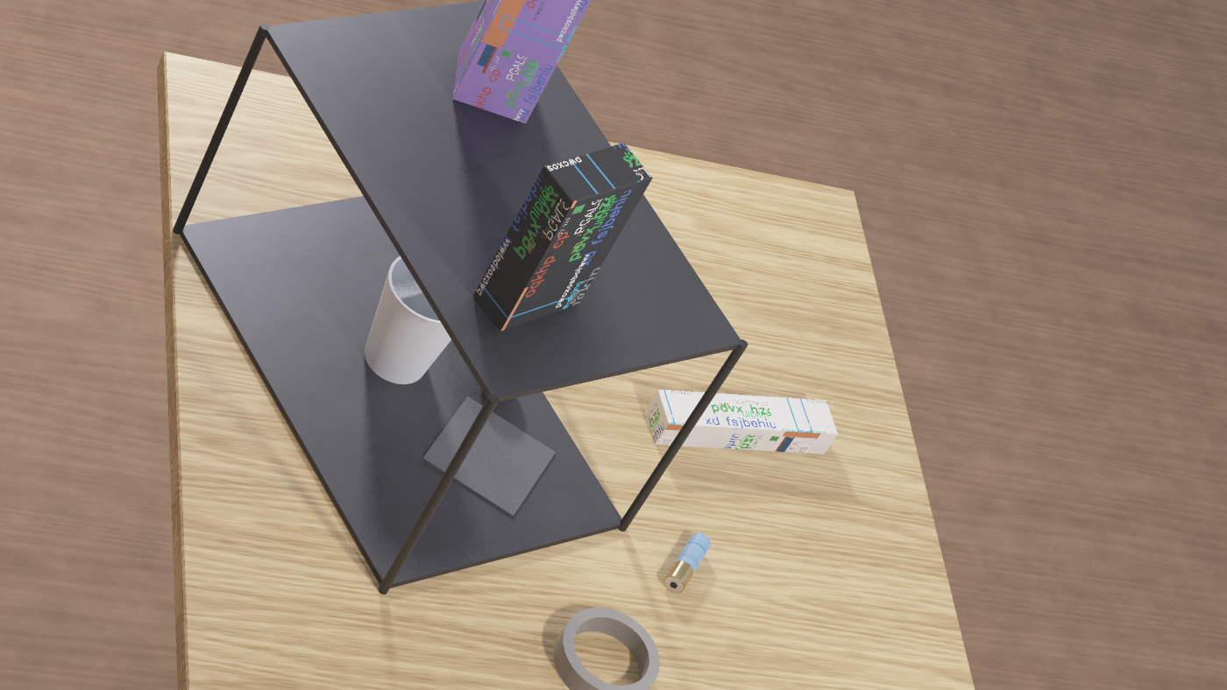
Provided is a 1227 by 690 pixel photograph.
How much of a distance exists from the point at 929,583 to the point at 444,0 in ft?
6.015

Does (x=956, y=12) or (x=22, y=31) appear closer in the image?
(x=22, y=31)

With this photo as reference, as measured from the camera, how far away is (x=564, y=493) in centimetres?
281.6

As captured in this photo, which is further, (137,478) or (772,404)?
(137,478)

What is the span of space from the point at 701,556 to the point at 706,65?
1.946 meters

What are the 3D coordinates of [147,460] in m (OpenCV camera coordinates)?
(-0.592, 0.146, 3.679)

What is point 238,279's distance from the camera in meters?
2.829

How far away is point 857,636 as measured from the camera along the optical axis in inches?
112.49

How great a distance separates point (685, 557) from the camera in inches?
110.51

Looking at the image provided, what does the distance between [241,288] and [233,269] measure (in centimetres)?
2.5

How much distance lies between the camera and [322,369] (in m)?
2.796

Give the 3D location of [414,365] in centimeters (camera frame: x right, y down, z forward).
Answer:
(-19.3, 2.0, 279.9)

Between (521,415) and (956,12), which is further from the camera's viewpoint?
(956,12)

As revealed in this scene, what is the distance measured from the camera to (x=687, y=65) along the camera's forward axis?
15.195 ft

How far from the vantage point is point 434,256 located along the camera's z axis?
8.358 ft

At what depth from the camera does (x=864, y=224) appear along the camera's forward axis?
4.548 meters

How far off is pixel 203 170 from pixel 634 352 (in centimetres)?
49.6
